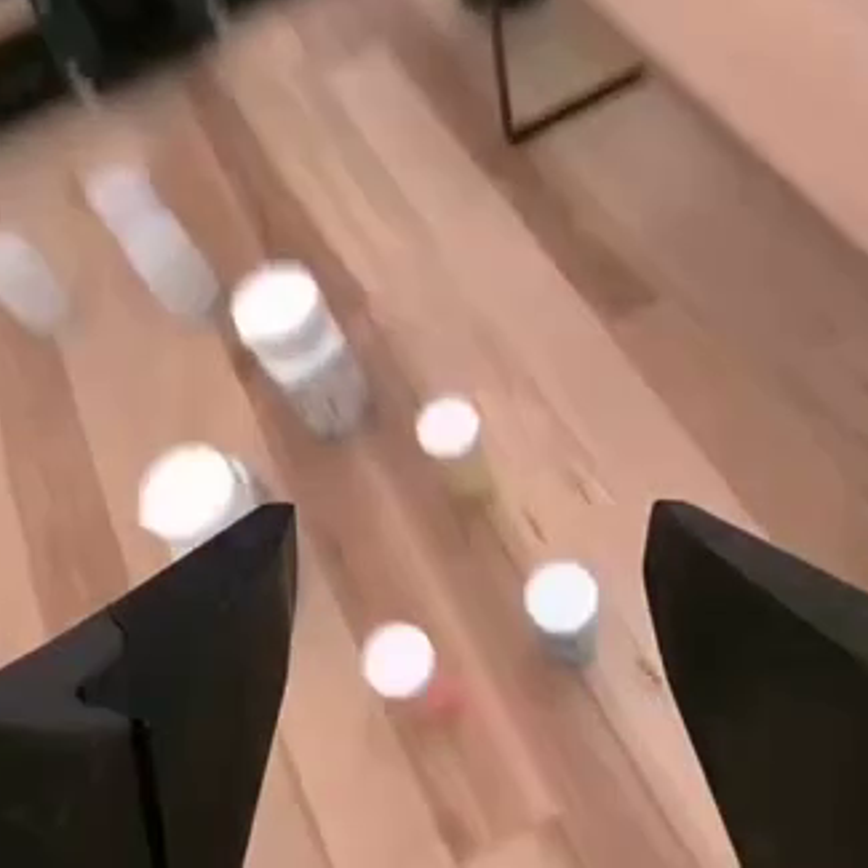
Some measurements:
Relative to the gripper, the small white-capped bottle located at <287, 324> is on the left.
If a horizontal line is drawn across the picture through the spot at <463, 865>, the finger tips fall above it.
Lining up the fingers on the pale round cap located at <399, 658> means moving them 8 mm left and 145 mm down.
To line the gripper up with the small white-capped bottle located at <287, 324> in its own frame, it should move 56 mm left and 47 mm down.
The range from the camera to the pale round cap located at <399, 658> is 316 mm.
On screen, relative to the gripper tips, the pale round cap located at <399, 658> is lower.
